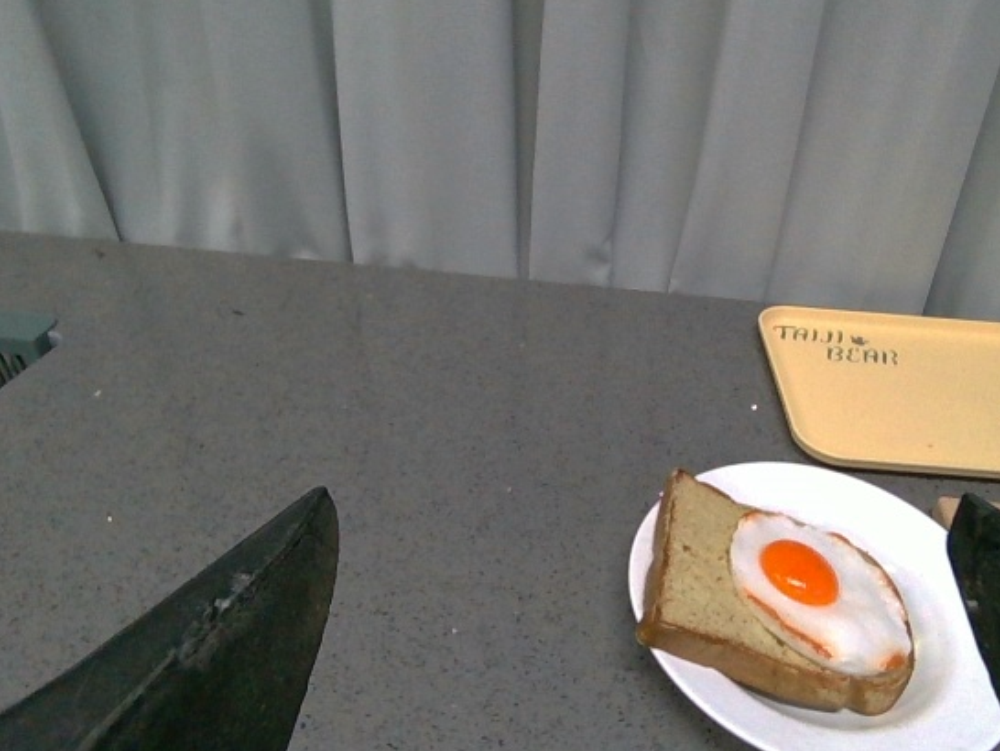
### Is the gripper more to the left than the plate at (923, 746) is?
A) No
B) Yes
B

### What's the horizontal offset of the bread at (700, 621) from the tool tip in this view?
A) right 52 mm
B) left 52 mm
A

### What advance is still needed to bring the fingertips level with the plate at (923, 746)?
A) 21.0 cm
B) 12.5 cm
B

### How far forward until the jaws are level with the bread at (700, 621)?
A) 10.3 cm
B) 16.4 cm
B

